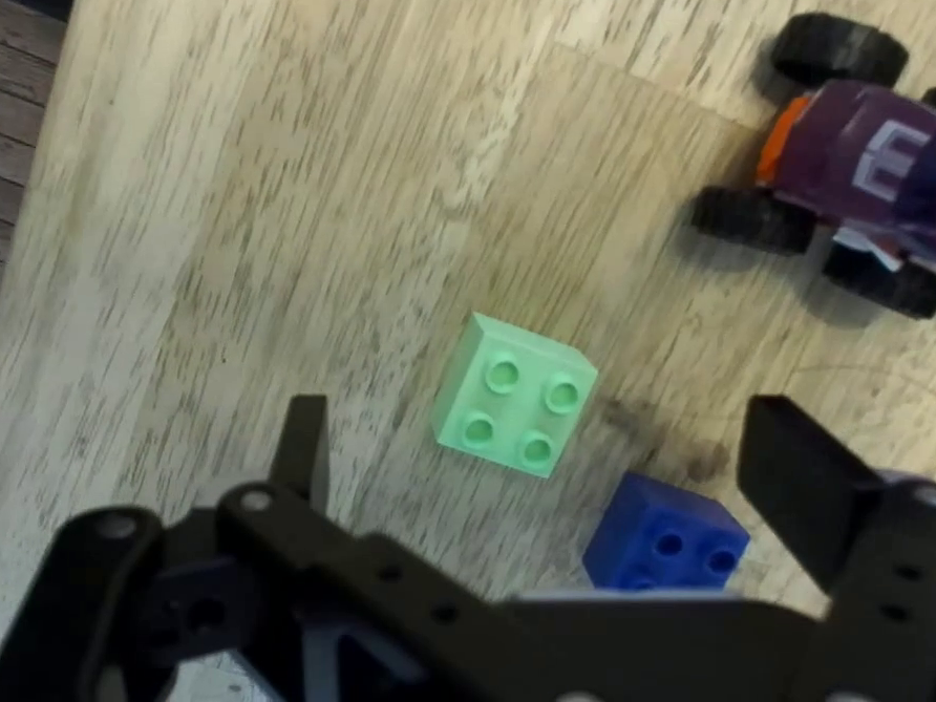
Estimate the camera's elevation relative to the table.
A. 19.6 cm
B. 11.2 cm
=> A. 19.6 cm
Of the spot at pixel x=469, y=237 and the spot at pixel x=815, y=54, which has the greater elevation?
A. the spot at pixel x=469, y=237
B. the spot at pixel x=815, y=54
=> B. the spot at pixel x=815, y=54
